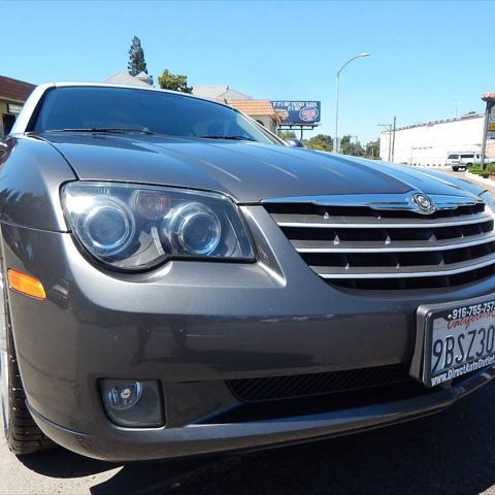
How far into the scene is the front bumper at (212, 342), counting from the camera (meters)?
1.689m
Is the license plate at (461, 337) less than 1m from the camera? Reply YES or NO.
NO
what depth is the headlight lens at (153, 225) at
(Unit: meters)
1.771m
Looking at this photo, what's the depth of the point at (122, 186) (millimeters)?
1801mm
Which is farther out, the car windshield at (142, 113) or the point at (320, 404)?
The car windshield at (142, 113)
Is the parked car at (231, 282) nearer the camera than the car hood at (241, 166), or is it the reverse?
The parked car
